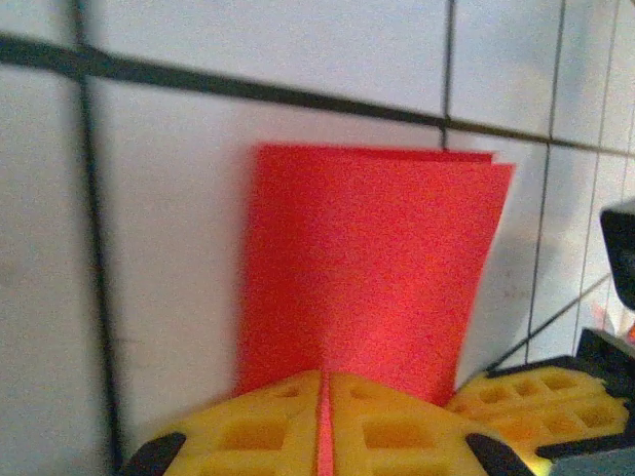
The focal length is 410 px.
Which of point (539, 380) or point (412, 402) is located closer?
point (412, 402)

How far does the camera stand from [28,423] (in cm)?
5.7

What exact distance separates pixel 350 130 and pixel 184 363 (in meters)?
0.062

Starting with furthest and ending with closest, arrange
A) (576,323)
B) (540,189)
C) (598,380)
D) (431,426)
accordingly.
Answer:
1. (576,323)
2. (540,189)
3. (598,380)
4. (431,426)

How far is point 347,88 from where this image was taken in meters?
0.094

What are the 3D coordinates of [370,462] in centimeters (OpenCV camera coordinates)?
(0.7, 3.2, 5.7)

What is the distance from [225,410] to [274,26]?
0.072 metres

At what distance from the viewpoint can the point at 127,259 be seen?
0.064 metres

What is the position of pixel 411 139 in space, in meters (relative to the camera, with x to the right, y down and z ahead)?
(0.026, -0.028, 0.114)

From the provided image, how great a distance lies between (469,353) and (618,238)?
6.8 centimetres

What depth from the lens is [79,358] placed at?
0.061 m

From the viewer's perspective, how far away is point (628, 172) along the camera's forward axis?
1.128ft

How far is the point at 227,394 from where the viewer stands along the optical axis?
81 millimetres

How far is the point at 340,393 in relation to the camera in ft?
0.254

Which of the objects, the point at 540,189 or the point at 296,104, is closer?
the point at 296,104

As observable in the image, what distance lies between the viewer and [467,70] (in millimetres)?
130

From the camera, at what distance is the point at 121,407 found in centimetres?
6.6

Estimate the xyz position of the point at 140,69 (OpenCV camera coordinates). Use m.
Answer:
(-0.027, -0.026, 0.062)

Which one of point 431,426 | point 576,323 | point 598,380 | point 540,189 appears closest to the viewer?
point 431,426

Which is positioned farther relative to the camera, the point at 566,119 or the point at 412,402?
the point at 566,119

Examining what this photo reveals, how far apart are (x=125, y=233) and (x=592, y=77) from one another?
0.266 meters

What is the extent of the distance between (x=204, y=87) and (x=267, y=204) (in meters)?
0.024

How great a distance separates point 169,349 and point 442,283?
3.54 inches
